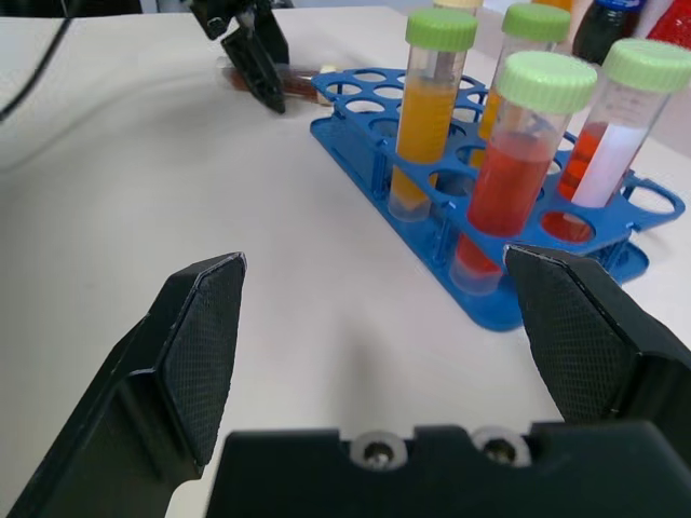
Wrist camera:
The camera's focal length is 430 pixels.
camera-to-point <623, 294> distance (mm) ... 71
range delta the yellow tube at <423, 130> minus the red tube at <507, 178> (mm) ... 49
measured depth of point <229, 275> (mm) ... 92
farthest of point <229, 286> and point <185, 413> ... point <229, 286>
